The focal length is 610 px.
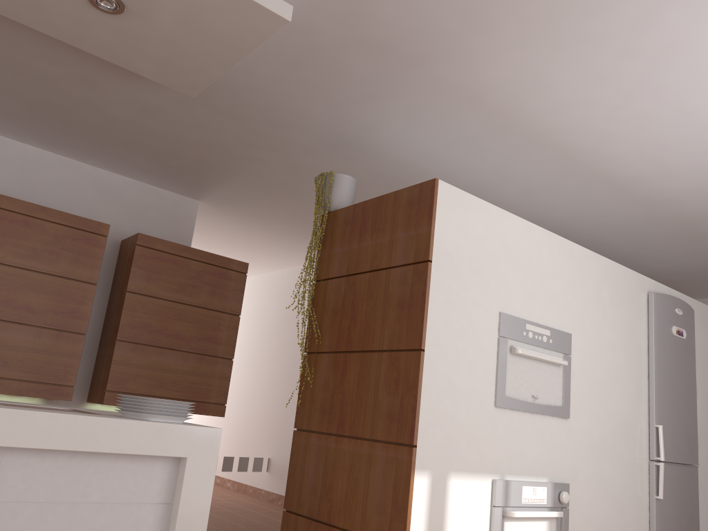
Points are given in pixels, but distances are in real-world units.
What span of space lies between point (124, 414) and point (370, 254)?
146 cm

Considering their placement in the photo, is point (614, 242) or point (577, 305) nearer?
point (577, 305)

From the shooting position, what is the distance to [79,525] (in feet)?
5.83

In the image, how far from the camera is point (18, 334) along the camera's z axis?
12.5 ft

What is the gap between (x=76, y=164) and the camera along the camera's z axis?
450cm

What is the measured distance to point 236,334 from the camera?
4.74 metres

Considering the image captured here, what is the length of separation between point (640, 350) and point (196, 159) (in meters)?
3.17

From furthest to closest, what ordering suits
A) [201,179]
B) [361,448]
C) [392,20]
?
[201,179] > [361,448] > [392,20]

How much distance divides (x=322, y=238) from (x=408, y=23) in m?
1.26

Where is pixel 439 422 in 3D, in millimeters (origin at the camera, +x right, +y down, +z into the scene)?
(369, 677, 2652)

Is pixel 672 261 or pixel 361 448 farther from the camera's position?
pixel 672 261

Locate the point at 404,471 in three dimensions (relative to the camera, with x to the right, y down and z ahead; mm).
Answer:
(208, 855, 2547)

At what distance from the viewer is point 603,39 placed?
2.53 metres

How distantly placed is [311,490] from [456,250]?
4.46 feet

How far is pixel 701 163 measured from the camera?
11.4 feet

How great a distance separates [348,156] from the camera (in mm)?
3912

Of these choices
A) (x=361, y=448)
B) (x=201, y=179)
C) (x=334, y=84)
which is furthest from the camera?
(x=201, y=179)

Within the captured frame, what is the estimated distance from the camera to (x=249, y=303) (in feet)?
24.8

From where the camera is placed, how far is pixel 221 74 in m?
2.85

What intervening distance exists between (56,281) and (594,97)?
338 centimetres

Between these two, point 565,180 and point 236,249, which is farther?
point 236,249

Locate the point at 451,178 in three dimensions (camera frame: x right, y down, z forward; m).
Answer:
(0.64, -0.58, 4.07)

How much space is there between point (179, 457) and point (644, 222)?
374cm
